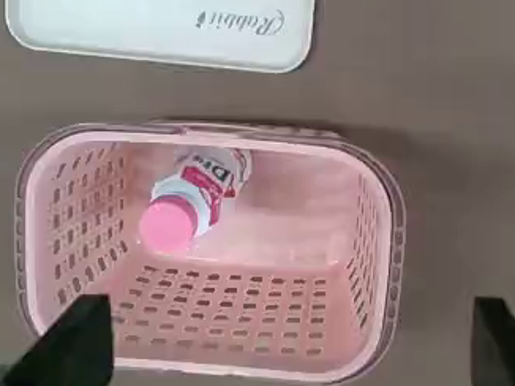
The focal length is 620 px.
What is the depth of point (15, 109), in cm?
63.4
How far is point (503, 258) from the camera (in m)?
0.644
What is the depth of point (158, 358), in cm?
49.7
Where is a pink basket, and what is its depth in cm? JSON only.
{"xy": [285, 295], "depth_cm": 61.3}
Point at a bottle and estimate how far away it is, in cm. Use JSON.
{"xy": [207, 176], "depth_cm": 49.7}
